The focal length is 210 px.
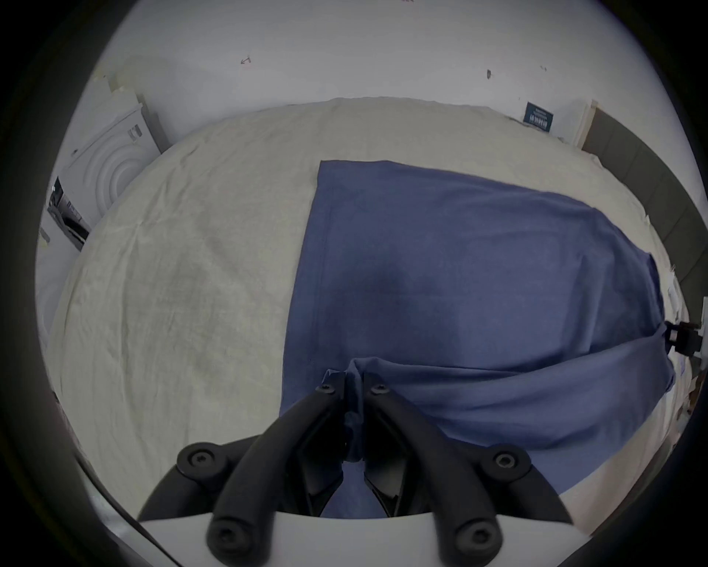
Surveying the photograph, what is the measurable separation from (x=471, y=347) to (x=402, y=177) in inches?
7.37

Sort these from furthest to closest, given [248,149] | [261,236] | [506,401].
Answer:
[248,149]
[261,236]
[506,401]

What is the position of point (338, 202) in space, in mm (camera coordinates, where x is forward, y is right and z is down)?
(193, -16, -79)

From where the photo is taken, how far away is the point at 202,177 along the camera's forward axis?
10.66 inches

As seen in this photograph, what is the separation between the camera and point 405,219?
0.177 m

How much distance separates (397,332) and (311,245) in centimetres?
9.7

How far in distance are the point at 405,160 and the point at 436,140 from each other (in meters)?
0.115

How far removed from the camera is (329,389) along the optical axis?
87mm

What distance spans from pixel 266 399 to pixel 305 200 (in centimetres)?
18.1

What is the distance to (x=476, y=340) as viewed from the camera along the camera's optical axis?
121 mm

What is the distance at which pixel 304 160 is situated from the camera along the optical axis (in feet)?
0.806

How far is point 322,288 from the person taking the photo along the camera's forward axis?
0.148 m

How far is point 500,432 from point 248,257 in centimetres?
23.5

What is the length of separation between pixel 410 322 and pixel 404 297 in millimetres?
18

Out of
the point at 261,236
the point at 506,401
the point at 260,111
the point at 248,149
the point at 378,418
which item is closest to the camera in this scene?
the point at 378,418

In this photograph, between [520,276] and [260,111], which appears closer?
[520,276]

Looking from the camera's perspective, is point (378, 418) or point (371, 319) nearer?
point (378, 418)

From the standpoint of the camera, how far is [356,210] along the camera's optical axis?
7.30 inches

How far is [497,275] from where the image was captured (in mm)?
145

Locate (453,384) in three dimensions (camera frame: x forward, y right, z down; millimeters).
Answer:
(111, 61, 62)

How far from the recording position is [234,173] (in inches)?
10.00

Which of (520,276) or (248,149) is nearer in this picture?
(520,276)

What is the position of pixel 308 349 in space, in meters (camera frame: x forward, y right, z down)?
(0.127, -0.030, 0.041)
